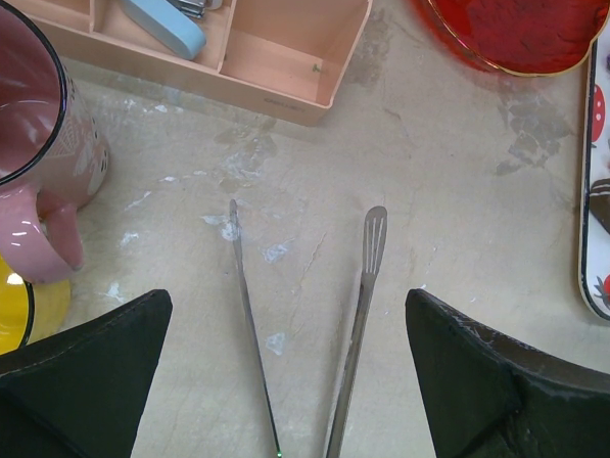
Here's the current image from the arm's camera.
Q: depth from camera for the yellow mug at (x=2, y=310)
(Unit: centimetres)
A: 24.9
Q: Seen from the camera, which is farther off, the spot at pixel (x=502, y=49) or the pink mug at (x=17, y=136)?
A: spot at pixel (x=502, y=49)
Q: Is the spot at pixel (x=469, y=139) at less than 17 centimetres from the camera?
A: no
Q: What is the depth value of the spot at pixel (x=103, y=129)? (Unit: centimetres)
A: 28.2
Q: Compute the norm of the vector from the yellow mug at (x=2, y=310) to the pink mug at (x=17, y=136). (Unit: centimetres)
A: 11.2
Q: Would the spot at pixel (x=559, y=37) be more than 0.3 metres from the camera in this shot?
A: yes
